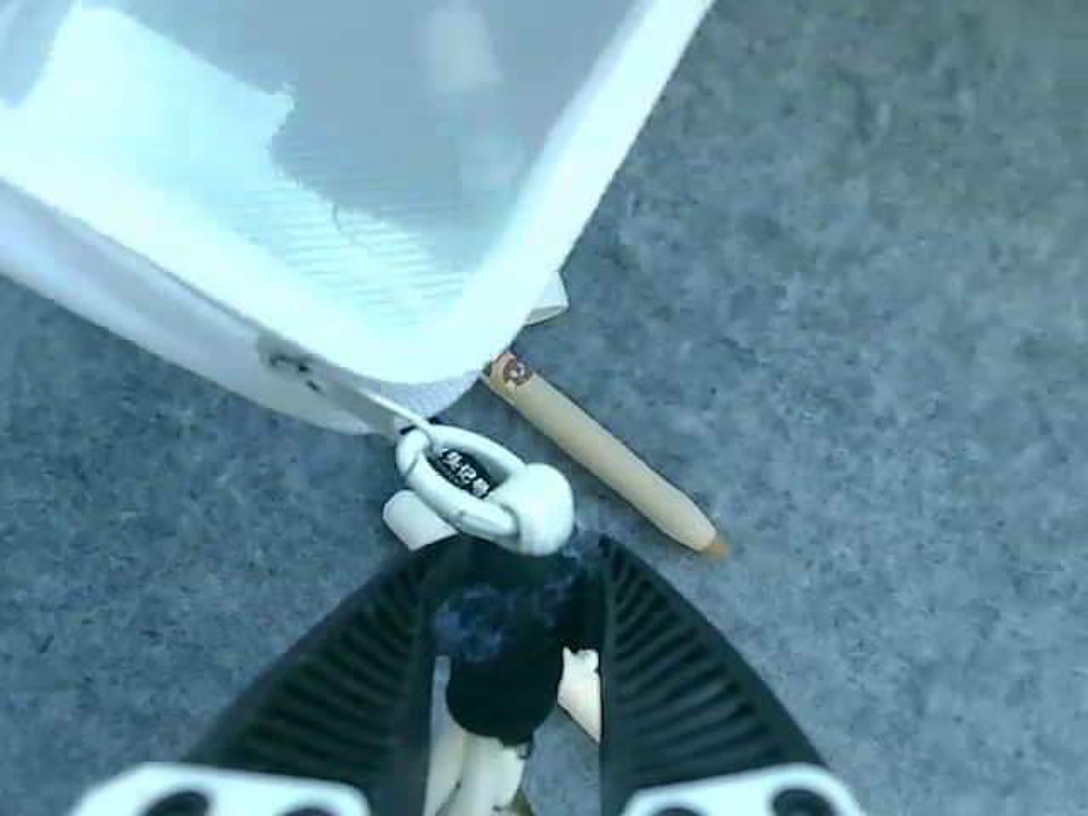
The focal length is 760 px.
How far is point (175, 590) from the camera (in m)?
0.206
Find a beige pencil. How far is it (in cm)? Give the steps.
Pixel: (595, 446)
Edges: (594, 475), (621, 442)
Span in pixels = sqrt((621 - 594)^2 + (475 - 442)^2) = 43 px
True span ≈ 1.1 cm
Distance from the camera = focal length * true span / span in pixels = 760 * 1.1 / 43 = 19.4 cm
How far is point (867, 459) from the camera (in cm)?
20.4
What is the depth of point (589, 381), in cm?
20.6
